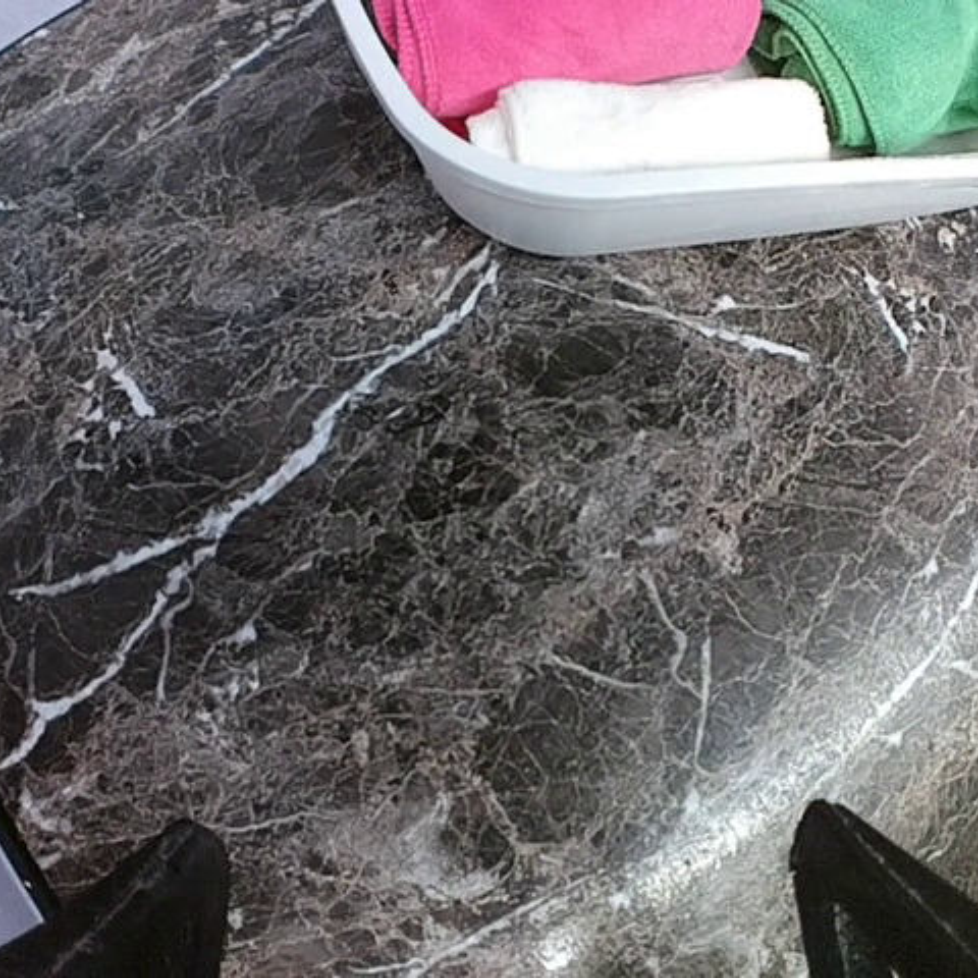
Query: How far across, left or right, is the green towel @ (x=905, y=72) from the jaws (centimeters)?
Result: right 18.1
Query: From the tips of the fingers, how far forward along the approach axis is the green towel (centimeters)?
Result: 23.4
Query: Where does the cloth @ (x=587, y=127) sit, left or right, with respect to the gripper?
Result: right
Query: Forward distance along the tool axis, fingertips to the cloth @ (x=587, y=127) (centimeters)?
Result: 17.4
